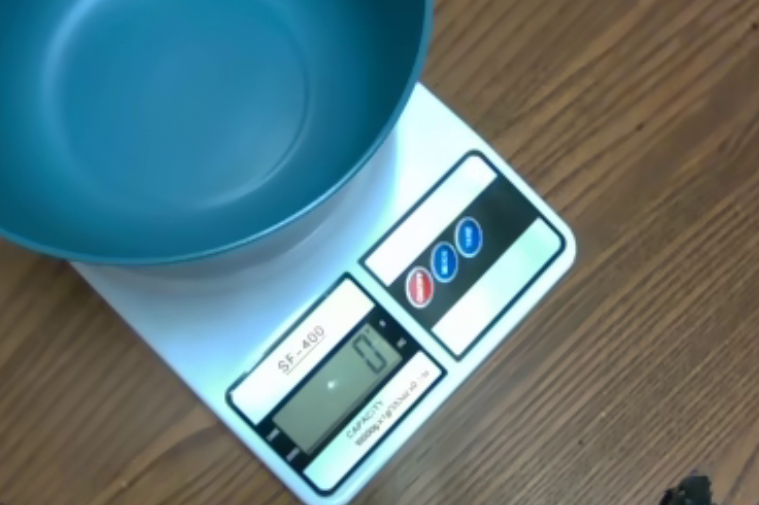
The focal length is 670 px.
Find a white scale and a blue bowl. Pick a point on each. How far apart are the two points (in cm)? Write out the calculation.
White scale: pixel (322, 341), depth ~ 25.7 cm
Blue bowl: pixel (139, 85), depth ~ 25.6 cm
Gap in the image plane ~ 12.1 cm
Depth gap = 25.7 - 25.6 = 0.1 cm
Total distance = sqrt(gap in the image plane**2 + depth gap**2) = sqrt(12.1**2 + 0.1**2) = 12.1 cm
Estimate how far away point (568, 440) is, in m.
0.272
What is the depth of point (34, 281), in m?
0.280
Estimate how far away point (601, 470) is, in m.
0.270
